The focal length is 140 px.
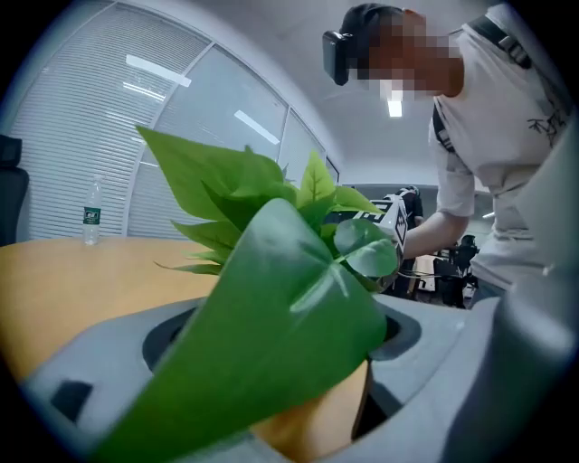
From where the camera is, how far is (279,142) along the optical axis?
1391mm

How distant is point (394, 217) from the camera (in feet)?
0.613

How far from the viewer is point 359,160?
2.910 meters

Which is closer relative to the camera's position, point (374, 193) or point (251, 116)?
point (251, 116)

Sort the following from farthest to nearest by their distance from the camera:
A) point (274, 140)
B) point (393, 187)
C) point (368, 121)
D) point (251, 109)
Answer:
point (393, 187), point (368, 121), point (274, 140), point (251, 109)

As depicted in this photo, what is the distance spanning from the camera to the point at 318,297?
6.1cm

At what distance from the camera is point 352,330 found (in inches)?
2.11

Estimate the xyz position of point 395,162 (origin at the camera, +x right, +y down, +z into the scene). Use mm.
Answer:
(2276, -1463, 2378)

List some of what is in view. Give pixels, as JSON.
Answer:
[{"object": "small clear bottle", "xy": [90, 213]}]

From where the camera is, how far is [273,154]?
134.3cm

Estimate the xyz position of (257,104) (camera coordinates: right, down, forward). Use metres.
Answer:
(-0.345, -1.260, 1.069)

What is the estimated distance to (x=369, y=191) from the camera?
2.824m

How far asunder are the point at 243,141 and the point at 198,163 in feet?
4.031

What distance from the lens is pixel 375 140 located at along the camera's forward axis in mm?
2358

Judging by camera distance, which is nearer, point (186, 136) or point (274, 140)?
point (186, 136)

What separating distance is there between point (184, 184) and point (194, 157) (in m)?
0.024

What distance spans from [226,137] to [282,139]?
740mm

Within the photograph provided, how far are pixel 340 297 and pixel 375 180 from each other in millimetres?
3461
